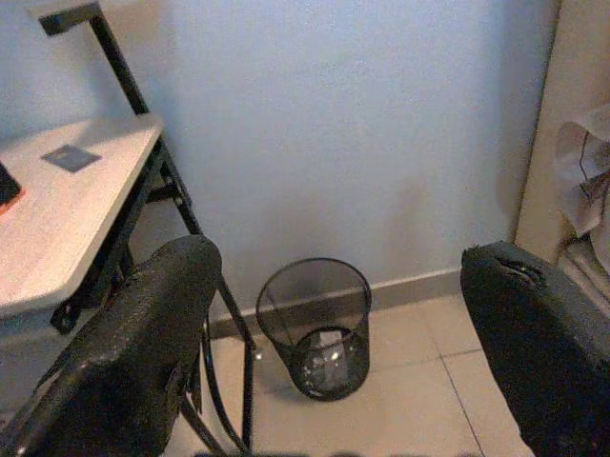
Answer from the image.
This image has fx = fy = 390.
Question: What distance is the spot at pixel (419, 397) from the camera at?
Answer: 89.0cm.

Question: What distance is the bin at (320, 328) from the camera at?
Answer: 102.8cm.

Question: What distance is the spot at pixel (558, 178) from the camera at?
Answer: 70.0cm.

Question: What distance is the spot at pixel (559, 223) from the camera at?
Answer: 77.1cm.

